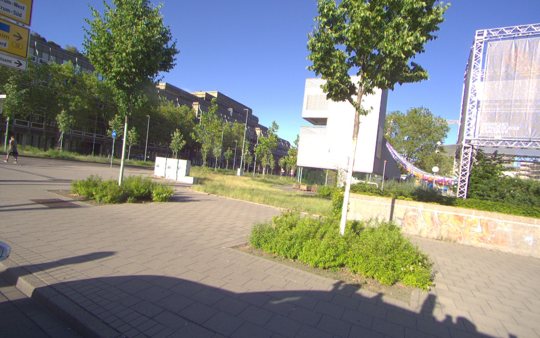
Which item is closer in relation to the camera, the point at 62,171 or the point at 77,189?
the point at 77,189

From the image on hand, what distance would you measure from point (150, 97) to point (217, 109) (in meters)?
17.8

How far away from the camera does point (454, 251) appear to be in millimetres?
6426

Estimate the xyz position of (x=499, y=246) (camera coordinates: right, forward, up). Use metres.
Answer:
(5.79, 7.05, -1.69)

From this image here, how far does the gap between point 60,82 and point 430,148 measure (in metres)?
77.4

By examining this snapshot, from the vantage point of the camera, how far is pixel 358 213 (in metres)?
8.80

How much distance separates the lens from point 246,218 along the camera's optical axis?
7.58 m

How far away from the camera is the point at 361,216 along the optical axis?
876cm

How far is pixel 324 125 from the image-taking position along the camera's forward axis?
39.2 m

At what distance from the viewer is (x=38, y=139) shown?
58.9 m

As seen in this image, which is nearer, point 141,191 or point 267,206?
point 141,191

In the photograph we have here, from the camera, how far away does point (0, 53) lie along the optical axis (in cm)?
906

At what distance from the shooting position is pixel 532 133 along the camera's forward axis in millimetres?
11842

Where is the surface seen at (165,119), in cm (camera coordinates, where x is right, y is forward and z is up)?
(-2831, 7445, 1462)

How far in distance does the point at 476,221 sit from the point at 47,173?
17.9 meters

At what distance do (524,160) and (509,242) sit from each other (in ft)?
39.9

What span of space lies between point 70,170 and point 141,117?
53.2 meters

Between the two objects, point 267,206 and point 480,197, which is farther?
point 480,197

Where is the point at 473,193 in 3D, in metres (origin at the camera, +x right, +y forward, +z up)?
(10.10, 13.88, -0.79)

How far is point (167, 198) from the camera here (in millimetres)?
8705

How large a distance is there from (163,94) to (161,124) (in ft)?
226

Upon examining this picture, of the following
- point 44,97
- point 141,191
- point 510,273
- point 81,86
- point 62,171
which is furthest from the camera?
point 81,86

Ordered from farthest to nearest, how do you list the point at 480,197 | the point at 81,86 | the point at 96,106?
the point at 96,106 > the point at 81,86 > the point at 480,197
